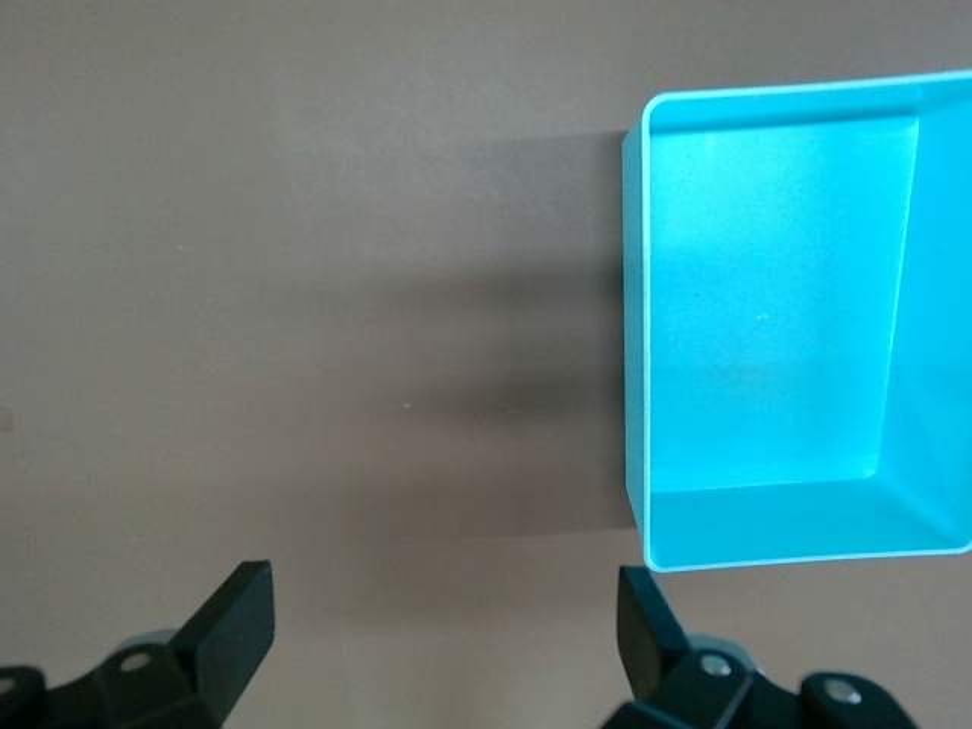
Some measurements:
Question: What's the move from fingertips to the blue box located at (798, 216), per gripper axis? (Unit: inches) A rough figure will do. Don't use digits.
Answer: right ten inches; up six inches; forward twelve inches

